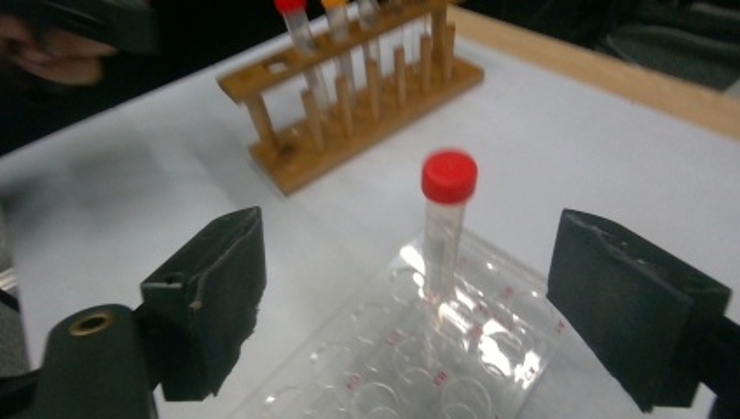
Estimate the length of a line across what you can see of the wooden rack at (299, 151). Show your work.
Physical size: about 19.4 cm
Opposite edges: (258, 133), (455, 30)
Size in pixels = sqrt((455 - 258)^2 + (133 - 30)^2) = 222 px
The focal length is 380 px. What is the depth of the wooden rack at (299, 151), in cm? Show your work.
Depth = focal length * physical size / size in pixels = 380 * 19.4 / 222 = 33.2 cm
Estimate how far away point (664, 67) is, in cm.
144.7
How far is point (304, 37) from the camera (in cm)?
29.0
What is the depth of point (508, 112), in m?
0.36
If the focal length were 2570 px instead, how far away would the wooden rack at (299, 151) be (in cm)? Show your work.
Depth = focal length * physical size / size in pixels = 2570 * 19.4 / 222 = 224.6 cm
